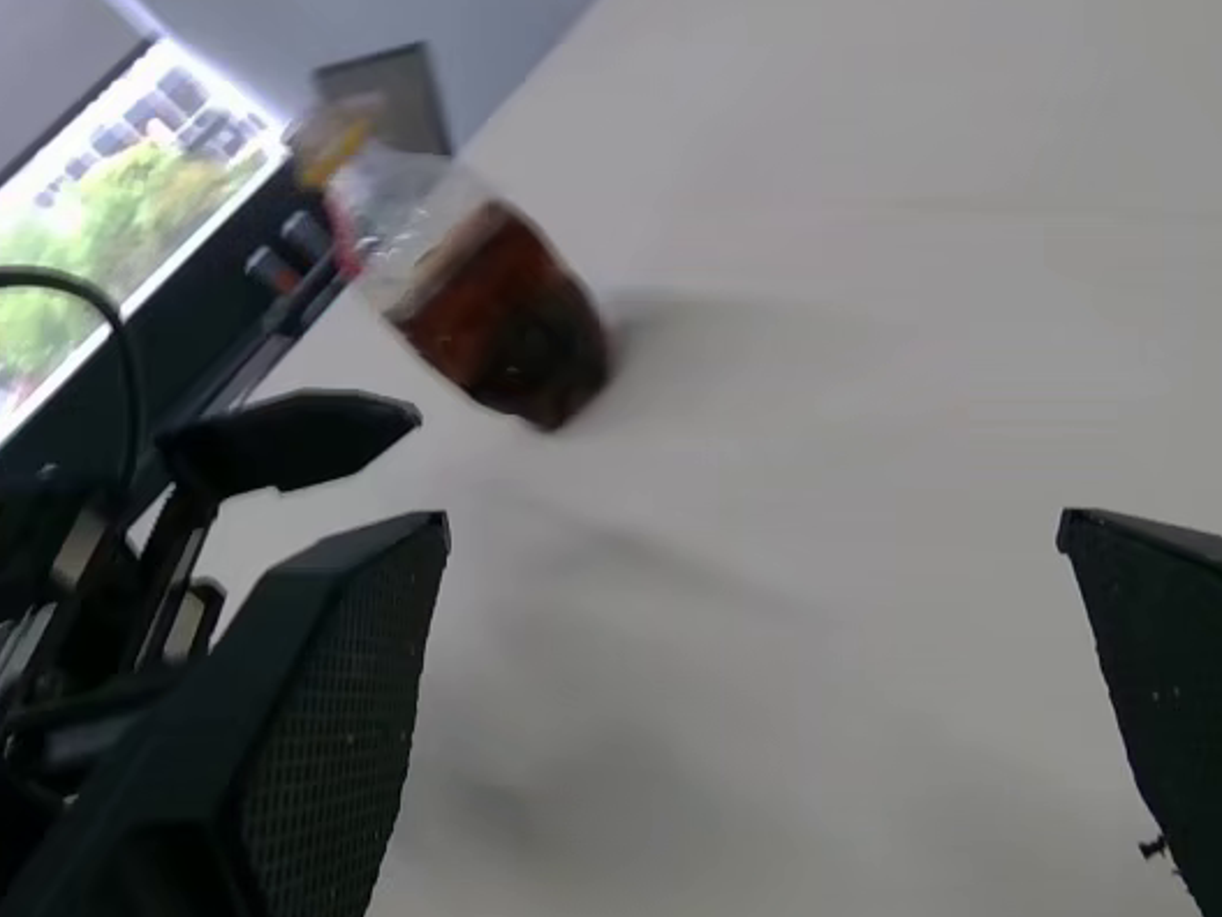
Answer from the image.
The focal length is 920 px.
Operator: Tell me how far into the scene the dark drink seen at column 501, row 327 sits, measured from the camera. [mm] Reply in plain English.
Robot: Along the camera's viewing axis, the dark drink seen at column 501, row 327 is 361mm out.
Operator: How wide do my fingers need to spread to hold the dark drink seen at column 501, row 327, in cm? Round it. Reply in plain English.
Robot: The dark drink seen at column 501, row 327 is approximately 6cm in width.
